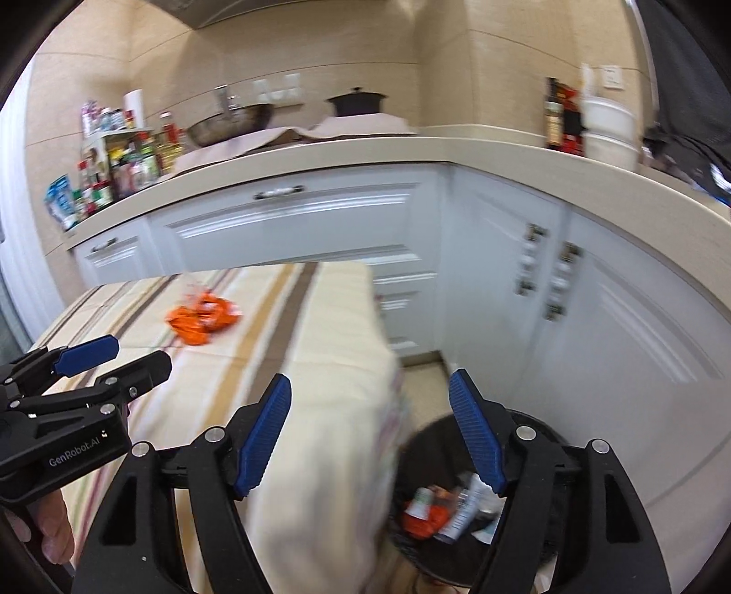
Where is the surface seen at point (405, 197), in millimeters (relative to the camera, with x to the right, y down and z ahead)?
(88, -271, 649)

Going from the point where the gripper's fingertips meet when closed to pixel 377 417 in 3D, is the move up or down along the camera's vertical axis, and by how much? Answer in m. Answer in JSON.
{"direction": "down", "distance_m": 0.051}

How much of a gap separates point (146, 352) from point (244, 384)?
16.8 centimetres

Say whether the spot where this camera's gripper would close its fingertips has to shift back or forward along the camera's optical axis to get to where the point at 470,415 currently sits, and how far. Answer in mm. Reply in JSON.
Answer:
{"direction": "back", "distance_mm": 39}

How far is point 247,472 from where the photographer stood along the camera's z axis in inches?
2.55

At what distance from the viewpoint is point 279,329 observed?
286 millimetres

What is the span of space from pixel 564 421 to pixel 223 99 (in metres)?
0.95

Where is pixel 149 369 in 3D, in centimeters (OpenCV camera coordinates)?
(-12.3, 3.5, 11.9)

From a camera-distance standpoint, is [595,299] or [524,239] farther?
[524,239]

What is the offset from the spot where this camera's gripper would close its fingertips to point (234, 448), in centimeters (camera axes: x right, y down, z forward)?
(-4.2, 0.6, -5.9)

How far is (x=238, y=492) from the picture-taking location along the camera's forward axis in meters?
0.06

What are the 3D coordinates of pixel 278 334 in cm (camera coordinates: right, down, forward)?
(-9.4, 2.8, 28.0)

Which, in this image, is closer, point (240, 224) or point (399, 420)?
point (399, 420)

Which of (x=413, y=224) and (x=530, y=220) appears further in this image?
(x=413, y=224)

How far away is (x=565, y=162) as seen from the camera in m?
0.24

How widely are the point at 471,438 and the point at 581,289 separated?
324 millimetres

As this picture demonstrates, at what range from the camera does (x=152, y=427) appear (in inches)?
6.94

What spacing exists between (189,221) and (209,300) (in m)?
0.48

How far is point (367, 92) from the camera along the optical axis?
0.68m

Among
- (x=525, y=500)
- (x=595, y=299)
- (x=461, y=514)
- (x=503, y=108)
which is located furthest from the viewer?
(x=503, y=108)

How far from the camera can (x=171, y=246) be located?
24.26 inches

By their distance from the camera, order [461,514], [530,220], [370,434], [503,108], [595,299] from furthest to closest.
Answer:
[503,108] → [530,220] → [461,514] → [595,299] → [370,434]

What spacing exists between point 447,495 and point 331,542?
275 mm

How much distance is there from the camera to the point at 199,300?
0.27 meters

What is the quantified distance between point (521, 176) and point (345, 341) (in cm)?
34.5

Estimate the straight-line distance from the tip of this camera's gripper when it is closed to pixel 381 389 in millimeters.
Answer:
104

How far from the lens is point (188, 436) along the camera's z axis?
174 millimetres
